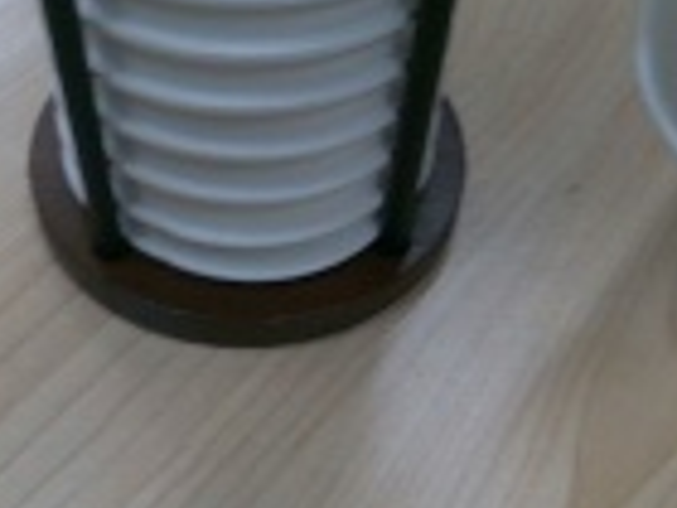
<question>Tell me the distance from the viewpoint to the spot at pixel (x=234, y=287). Round it.</question>
<answer>~0.24 m.</answer>
<question>Judging from the image, how far is the spot at pixel (x=108, y=365) from the spot at pixel (x=7, y=355)? Round it.</question>
<answer>~0.02 m.</answer>
<question>Camera-to-spot at pixel (x=99, y=350) range? Round it.</question>
<answer>~0.23 m.</answer>
<question>What's the camera depth reading for the spot at pixel (x=108, y=365)? Round it.</question>
<answer>~0.23 m.</answer>
<question>I'd like the distance from the camera to the spot at pixel (x=471, y=442). Round it.</question>
<answer>~0.23 m.</answer>
<question>Compared with the spot at pixel (x=253, y=104), is the spot at pixel (x=7, y=355) farther from the camera? (yes/no)</question>
<answer>Yes.</answer>
